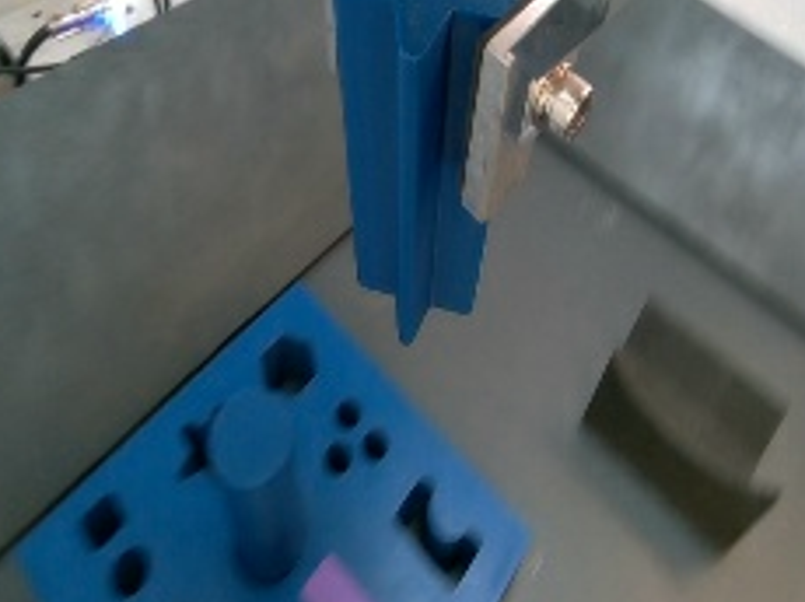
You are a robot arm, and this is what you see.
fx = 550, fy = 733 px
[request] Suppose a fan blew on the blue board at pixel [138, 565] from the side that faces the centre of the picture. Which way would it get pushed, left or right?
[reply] Left.
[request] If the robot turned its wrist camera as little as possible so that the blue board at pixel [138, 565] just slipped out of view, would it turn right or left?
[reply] Right.
